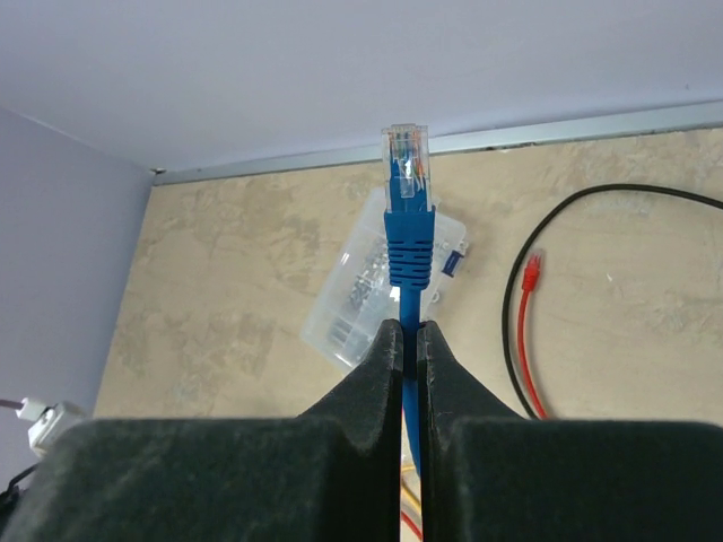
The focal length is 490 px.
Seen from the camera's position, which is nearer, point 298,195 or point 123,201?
point 298,195

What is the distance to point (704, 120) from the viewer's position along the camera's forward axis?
415 millimetres

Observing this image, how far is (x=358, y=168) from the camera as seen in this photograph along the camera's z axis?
659 millimetres

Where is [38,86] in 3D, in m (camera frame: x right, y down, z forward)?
(-0.433, -0.250, 0.714)

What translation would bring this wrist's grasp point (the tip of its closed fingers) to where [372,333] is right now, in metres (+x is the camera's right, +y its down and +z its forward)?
(-0.002, 0.040, 0.385)

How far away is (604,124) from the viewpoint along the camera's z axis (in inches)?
18.57

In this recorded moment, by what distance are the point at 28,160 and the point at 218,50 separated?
50.7 centimetres

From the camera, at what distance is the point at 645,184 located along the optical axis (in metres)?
0.435

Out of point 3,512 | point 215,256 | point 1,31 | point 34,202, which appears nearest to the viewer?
point 3,512

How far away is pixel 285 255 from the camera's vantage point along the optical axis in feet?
2.297

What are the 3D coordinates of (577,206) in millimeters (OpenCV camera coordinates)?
(216, -65, 469)

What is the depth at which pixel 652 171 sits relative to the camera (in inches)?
17.09

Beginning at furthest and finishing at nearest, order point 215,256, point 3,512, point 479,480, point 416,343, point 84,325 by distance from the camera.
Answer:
point 84,325 > point 215,256 > point 3,512 > point 416,343 > point 479,480

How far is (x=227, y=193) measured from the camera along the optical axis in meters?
0.814

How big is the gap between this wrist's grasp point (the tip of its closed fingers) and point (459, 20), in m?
0.352

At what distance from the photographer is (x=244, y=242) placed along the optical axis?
759 millimetres

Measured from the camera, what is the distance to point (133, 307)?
0.892m

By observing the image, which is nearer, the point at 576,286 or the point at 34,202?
the point at 576,286

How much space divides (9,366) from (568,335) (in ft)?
2.796

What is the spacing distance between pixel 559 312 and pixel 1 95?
33.06 inches

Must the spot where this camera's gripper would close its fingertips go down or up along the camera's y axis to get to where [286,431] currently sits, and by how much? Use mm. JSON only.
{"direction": "up", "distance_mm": 17}

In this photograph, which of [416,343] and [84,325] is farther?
[84,325]

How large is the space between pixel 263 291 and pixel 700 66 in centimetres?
56.9

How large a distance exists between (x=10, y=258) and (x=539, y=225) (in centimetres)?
81.2

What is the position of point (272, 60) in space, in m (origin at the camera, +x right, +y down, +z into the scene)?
(-0.090, -0.217, 0.520)

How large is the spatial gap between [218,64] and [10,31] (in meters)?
0.237

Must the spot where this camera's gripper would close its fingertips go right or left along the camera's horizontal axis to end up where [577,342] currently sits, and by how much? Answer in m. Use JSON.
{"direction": "right", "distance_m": 0.188}
